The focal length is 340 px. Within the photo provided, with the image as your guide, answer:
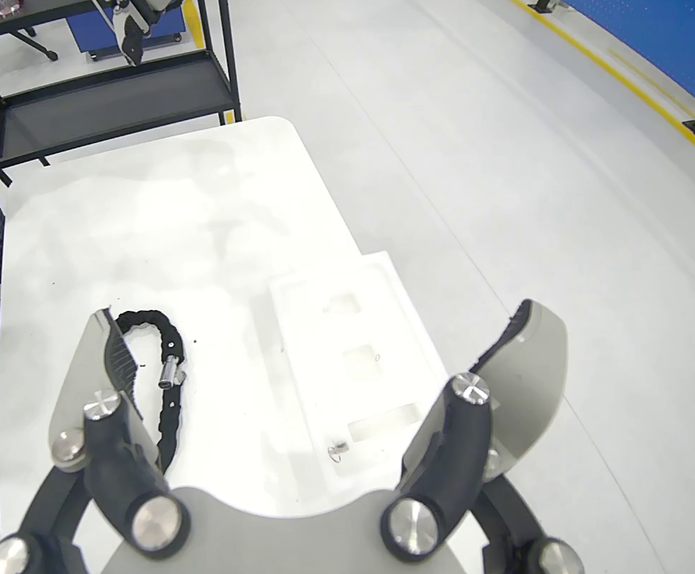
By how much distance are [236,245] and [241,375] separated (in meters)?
0.225

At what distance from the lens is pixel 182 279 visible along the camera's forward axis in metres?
0.531

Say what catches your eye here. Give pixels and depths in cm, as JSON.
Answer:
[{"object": "black metal shelf cart", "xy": [104, 107], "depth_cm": 101.9}, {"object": "key", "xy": [338, 449], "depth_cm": 42.0}]

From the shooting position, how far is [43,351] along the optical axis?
44.2cm

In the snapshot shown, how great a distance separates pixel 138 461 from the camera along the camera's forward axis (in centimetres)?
6.7

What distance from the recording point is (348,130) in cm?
164.8

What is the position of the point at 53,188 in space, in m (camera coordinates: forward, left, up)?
(0.580, 0.572, 0.194)

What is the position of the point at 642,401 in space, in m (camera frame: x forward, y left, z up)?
(1.216, -0.996, -0.386)

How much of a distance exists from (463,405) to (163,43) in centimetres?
253.7

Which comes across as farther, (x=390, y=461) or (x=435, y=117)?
(x=435, y=117)

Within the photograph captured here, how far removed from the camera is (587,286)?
4.632 ft

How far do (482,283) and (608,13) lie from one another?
2.236 meters

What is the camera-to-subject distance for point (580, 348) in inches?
50.26

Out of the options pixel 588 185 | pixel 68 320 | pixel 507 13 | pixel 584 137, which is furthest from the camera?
pixel 507 13

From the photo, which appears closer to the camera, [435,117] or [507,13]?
[435,117]

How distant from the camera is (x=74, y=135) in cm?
93.2

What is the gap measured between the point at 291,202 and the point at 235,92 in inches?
26.60

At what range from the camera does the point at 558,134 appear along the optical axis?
6.070ft
